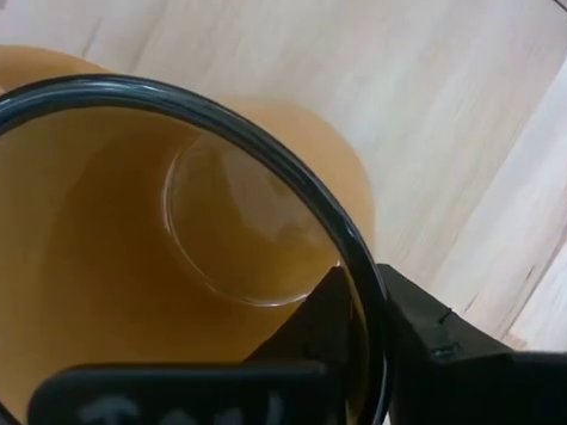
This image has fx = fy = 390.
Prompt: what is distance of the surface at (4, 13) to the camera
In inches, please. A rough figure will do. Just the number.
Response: 9

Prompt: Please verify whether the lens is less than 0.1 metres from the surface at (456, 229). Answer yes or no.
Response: No.

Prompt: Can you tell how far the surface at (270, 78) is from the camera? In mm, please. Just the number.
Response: 198

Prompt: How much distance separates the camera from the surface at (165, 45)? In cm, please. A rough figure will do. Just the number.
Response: 19

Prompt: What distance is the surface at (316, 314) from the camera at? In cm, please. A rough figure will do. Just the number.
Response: 7

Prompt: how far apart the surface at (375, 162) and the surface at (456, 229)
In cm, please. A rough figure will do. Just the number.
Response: 7

